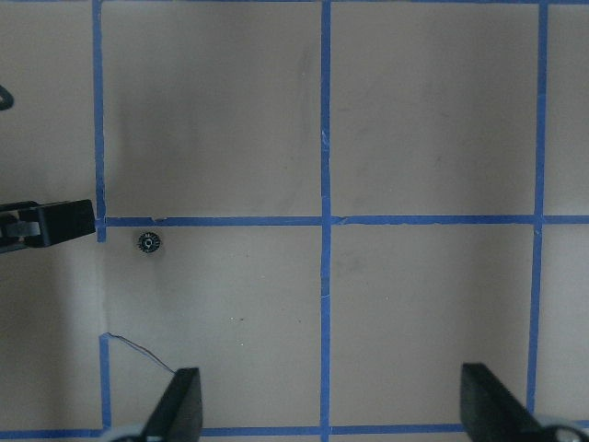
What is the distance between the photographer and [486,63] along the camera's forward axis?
46.5 centimetres

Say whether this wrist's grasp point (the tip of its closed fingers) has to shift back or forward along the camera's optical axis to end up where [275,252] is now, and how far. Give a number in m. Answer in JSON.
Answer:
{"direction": "forward", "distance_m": 0.313}

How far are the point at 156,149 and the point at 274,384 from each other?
291 millimetres

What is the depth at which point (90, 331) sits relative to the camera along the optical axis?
0.474m

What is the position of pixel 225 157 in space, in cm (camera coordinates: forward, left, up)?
(46.4, 7.7, 6.8)

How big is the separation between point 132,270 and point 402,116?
0.340 metres

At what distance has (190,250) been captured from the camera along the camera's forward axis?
471 mm

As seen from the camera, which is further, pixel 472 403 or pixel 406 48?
pixel 406 48

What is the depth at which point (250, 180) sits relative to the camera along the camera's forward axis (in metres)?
0.467

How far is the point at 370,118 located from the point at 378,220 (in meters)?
0.112

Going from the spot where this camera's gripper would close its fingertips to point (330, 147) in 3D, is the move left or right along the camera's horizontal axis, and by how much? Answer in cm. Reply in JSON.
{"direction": "right", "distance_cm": 2.6}

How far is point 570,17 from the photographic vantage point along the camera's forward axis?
18.23 inches

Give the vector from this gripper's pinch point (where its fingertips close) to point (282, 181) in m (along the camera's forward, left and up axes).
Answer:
(0.308, 0.027, 0.100)

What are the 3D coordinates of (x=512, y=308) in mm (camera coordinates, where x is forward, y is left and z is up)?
(485, -245, -100)

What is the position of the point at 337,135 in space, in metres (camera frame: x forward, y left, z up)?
(0.466, -0.044, 0.093)

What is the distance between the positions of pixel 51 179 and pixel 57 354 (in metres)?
0.194

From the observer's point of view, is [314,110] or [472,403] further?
[314,110]

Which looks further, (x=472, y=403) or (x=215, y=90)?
(x=215, y=90)

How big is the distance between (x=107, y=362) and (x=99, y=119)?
0.877ft

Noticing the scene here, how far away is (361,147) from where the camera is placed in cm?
46.8

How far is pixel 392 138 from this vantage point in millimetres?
468

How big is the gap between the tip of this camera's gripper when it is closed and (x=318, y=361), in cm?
33.9

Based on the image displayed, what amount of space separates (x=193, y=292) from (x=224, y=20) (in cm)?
29.4

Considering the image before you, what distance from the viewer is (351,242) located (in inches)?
18.70

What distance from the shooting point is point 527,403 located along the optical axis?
0.494 meters
